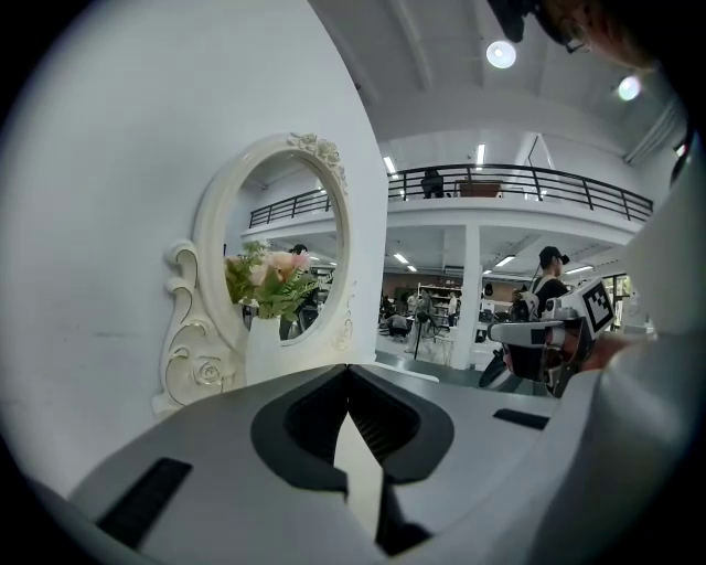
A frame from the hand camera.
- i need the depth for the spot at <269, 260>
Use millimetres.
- The spot at <269, 260> sits about 270 millimetres away.
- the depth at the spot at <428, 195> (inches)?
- The depth is 124.5 inches.
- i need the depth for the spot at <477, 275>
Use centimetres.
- It's 226.2 centimetres away.
